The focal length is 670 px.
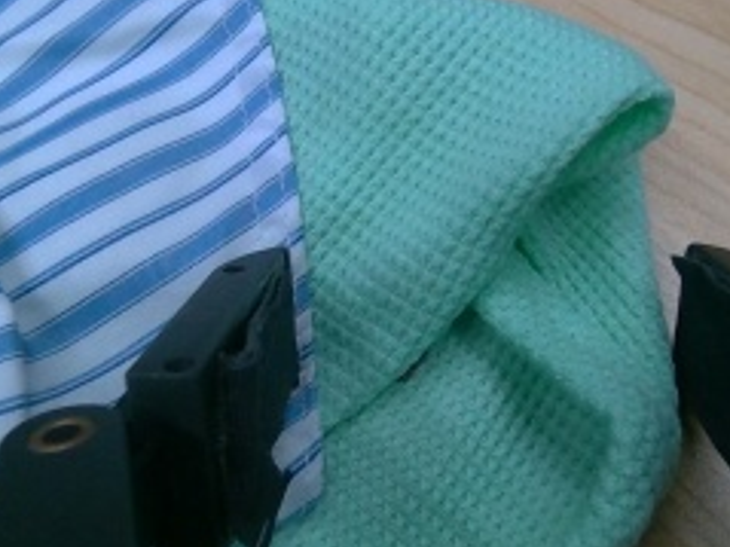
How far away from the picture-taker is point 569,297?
0.088 meters

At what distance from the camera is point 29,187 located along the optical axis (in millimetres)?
103

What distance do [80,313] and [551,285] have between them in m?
0.065

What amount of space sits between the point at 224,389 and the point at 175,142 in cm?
4.8

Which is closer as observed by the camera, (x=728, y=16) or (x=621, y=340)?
(x=621, y=340)

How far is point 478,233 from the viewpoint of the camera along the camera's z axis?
8.6 cm

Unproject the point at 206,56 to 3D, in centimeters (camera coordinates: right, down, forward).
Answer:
(-2.5, -3.4, 10.6)

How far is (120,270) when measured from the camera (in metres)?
0.097

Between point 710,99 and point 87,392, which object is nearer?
point 87,392

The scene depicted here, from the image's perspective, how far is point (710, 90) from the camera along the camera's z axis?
12.2 cm

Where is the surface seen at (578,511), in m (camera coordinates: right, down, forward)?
(0.026, 0.029, 0.080)

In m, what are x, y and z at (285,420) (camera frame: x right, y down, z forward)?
(-0.010, 0.019, 0.089)

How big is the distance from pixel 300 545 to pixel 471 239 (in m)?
0.044

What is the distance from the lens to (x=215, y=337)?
0.071m

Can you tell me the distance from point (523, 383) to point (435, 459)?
0.049ft

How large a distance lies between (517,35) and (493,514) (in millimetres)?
65

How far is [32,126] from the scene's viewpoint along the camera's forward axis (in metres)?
0.107

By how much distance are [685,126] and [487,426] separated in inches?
2.91

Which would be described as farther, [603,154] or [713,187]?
[713,187]

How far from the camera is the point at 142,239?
0.323 feet

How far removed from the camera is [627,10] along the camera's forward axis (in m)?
0.132
